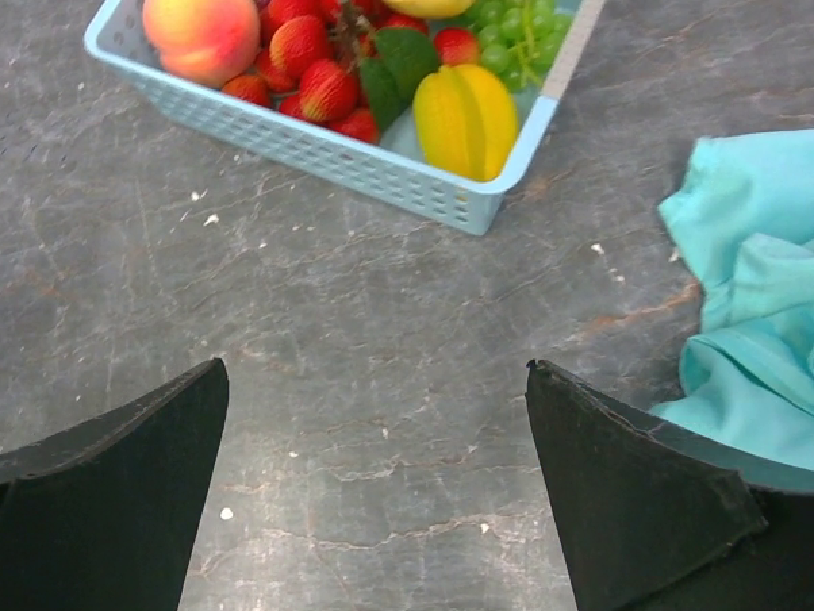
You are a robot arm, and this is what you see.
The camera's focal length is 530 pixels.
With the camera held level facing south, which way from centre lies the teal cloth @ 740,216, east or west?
west
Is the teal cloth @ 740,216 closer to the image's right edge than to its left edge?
yes
